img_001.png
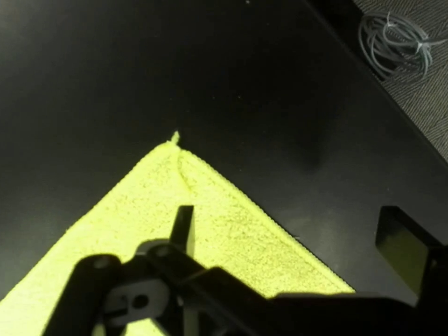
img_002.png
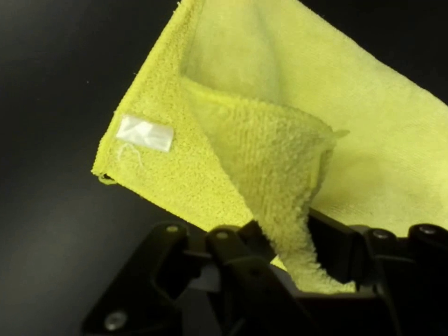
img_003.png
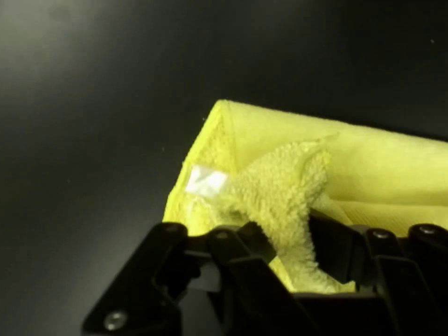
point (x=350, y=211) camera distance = 19.5 centimetres
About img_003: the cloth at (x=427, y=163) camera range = 18.8 centimetres
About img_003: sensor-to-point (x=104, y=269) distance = 24.1 centimetres
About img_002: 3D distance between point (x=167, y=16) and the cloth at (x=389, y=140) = 16.1 centimetres
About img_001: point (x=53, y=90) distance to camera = 17.4 centimetres
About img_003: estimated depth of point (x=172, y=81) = 20.6 centimetres
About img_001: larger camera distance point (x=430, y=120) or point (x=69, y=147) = point (x=430, y=120)
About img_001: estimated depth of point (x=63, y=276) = 19.8 centimetres
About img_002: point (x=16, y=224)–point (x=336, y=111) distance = 24.7 centimetres
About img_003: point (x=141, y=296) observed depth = 9.2 centimetres
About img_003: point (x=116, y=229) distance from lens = 23.2 centimetres
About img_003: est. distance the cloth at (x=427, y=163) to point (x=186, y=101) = 14.1 centimetres
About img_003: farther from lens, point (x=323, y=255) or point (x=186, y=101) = point (x=186, y=101)
